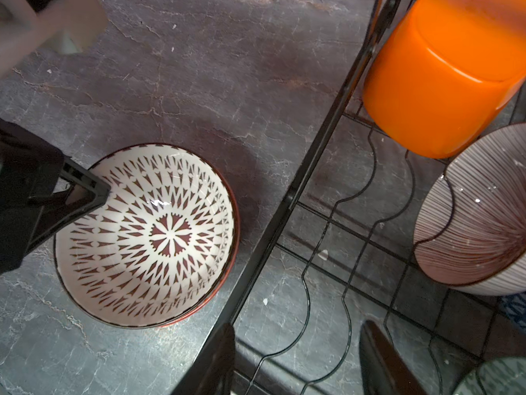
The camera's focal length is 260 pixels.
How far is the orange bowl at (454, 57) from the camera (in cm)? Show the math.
Real size ≈ 8.7 cm
Opposite edges: (399, 22), (509, 101)
Size in the image = sqrt((509 - 399)^2 + (101 - 22)^2) = 135 px
Distance = focal length * real size / size in the image = 260 * 8.7 / 135 = 16.8 cm
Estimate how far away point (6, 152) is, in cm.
9.2
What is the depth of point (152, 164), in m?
0.201
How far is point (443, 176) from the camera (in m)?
0.229
